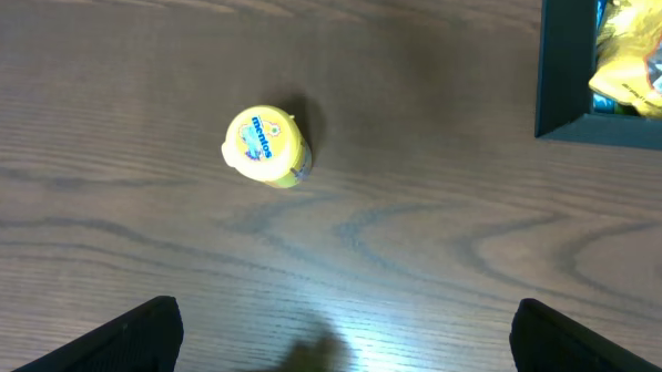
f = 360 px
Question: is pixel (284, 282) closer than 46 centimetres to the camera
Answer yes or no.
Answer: Yes

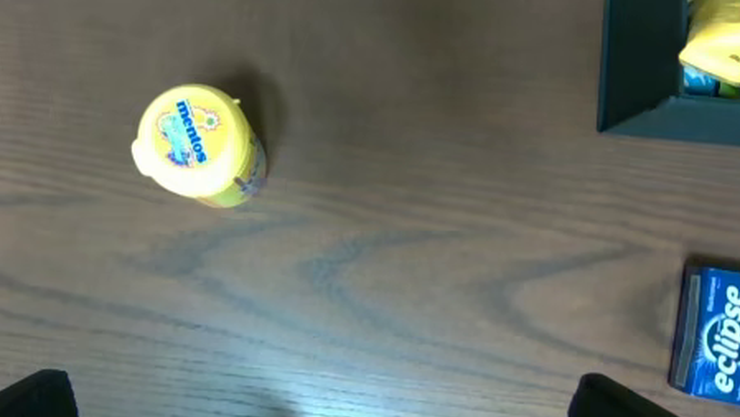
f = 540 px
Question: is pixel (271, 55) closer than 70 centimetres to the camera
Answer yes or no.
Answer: Yes

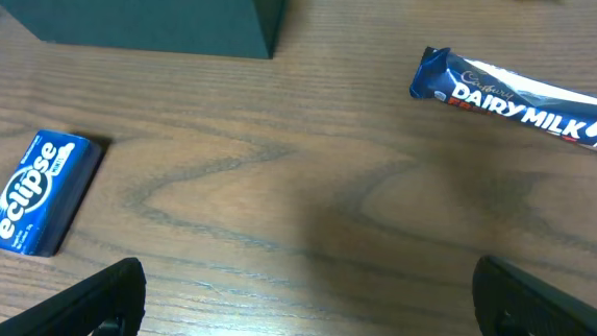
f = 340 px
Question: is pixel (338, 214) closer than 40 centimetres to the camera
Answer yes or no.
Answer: Yes

